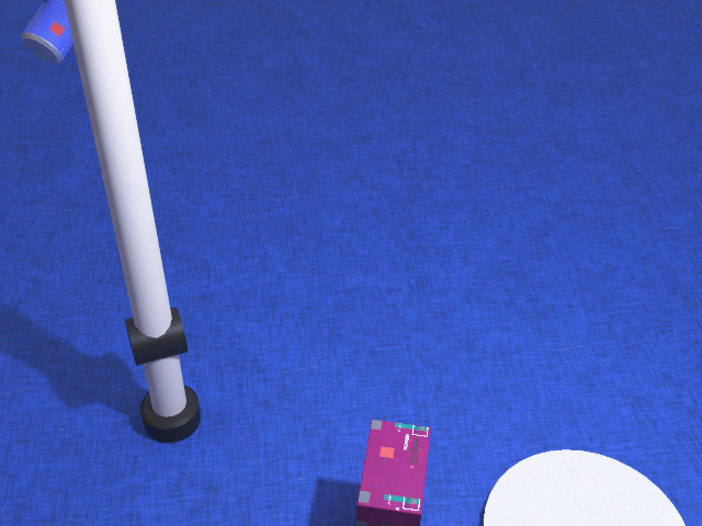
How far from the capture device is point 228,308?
1.21 meters

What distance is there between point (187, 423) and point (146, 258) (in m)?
0.25

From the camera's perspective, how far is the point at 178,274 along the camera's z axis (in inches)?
49.54

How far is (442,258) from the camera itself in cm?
129.6

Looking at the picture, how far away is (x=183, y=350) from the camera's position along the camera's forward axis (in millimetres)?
958

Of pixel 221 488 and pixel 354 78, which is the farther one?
pixel 354 78

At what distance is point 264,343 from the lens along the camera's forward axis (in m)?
1.16

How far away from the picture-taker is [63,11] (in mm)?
1038

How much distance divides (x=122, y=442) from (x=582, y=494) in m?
0.54

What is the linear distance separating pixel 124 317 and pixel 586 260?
669 millimetres

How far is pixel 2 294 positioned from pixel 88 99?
1.835 feet

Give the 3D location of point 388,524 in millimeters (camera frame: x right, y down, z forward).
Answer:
(35, 245, 820)

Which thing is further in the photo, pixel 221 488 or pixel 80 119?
pixel 80 119

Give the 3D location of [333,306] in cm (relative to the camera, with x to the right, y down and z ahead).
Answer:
(-2.4, 6.0, 121.8)

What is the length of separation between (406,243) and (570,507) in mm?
479

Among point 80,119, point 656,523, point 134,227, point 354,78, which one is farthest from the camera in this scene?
point 354,78

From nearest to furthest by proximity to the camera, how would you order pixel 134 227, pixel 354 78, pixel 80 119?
pixel 134 227
pixel 80 119
pixel 354 78

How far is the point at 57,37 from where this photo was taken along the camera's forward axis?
3.391 feet

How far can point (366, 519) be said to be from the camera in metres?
0.82

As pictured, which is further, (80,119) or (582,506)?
(80,119)

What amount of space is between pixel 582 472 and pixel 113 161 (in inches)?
24.56

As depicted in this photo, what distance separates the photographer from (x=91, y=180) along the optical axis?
1416 millimetres

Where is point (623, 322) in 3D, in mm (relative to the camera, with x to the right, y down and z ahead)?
(375, 82, 1206)
